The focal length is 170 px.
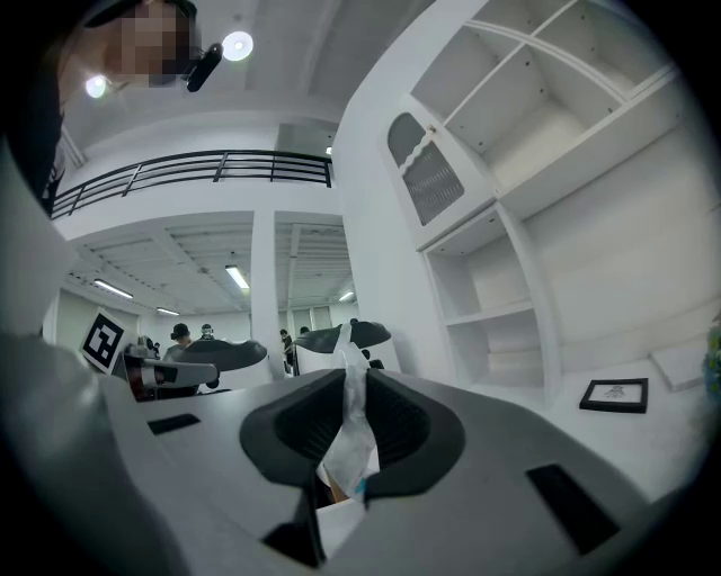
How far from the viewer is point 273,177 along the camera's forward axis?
2023 mm

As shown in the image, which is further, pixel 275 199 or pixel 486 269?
pixel 275 199

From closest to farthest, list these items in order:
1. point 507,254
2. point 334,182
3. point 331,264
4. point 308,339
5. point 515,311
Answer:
point 515,311 < point 507,254 < point 308,339 < point 334,182 < point 331,264

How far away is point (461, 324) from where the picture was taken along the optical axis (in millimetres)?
516

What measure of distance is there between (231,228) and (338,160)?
1805mm

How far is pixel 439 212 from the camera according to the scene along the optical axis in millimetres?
464

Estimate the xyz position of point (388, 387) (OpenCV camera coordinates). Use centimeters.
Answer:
(1.5, 5.5, 8.2)

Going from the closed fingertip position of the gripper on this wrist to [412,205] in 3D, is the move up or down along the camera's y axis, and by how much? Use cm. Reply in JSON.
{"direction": "up", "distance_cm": 34.0}

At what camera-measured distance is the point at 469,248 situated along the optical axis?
1.837 ft

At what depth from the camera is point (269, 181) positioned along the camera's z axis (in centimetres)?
202.5

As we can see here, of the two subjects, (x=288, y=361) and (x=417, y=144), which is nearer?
(x=417, y=144)

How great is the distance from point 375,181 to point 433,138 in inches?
36.09

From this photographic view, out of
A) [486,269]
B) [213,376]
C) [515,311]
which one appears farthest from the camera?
[486,269]

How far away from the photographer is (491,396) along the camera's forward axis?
36.6 centimetres

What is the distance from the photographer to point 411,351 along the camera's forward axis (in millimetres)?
999

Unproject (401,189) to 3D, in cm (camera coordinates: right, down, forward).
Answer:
(16.4, -37.6, 60.6)

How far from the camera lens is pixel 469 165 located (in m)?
0.35

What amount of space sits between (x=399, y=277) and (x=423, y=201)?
616mm

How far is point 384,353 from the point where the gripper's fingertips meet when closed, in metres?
0.80

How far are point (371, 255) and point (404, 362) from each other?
866mm

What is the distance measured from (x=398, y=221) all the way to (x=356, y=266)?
73.7 centimetres

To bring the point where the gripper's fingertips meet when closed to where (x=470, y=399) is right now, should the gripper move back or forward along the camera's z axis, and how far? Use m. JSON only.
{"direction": "back", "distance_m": 0.046}

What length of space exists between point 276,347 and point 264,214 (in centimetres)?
135.1

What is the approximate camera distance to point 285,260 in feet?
10.33

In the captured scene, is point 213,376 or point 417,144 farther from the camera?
point 417,144

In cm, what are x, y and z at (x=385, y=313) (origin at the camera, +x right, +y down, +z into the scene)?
(19.6, 21.2, 125.7)

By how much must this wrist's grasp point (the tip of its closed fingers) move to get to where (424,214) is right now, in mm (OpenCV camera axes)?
(221, -289, 415)
